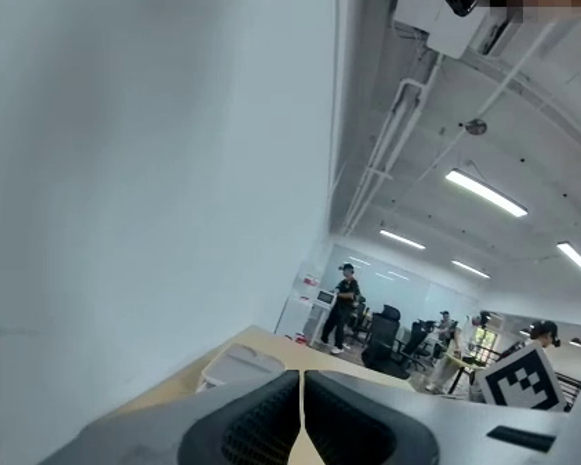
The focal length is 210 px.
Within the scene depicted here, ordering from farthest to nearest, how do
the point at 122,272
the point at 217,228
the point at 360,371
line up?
the point at 360,371 > the point at 217,228 > the point at 122,272

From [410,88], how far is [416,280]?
4.00 m

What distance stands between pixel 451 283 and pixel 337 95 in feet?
16.14

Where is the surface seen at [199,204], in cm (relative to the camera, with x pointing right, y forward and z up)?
(-18.5, 41.2, 6.0)

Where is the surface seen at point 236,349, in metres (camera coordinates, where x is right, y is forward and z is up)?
(-0.172, 0.573, -0.362)

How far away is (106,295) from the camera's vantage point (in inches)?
9.48

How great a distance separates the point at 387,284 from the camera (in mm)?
4281

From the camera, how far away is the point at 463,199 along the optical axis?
3.37 m

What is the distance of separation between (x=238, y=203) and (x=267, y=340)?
2.402 feet

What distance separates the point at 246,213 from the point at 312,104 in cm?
58.5

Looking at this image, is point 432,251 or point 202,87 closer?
point 202,87

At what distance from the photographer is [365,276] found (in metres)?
4.43

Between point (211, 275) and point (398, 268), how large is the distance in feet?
15.31

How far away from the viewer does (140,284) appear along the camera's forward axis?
1.001ft

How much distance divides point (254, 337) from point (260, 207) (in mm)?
645

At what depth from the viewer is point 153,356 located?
1.179 feet

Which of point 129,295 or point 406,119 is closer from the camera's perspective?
point 129,295

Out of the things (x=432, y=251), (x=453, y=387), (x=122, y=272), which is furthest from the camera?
(x=432, y=251)

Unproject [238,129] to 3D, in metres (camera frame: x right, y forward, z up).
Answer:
(-0.116, 0.450, 0.234)

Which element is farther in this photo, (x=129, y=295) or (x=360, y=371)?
(x=360, y=371)

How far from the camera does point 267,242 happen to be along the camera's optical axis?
3.011ft

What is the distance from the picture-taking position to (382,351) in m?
2.05

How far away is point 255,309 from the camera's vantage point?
43.06 inches
